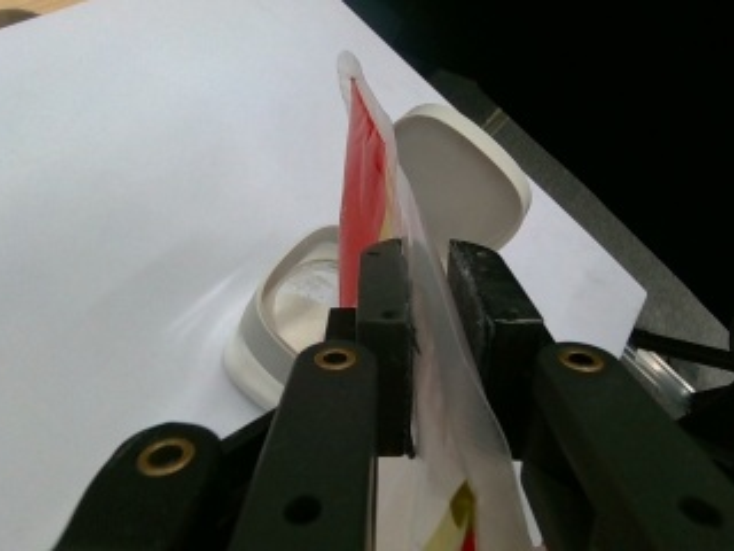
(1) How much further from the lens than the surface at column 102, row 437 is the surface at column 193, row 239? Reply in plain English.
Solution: By about 64 mm.
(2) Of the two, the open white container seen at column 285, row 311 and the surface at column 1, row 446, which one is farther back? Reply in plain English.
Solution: Probably the open white container seen at column 285, row 311.
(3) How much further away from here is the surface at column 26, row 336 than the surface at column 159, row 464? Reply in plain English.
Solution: 209 mm farther.
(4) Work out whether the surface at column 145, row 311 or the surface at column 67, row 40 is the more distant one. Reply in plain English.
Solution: It would be the surface at column 67, row 40.
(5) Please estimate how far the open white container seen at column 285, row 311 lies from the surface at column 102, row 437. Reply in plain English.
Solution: About 123 mm.
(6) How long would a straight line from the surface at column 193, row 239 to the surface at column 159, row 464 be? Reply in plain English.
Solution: Roughly 285 mm.
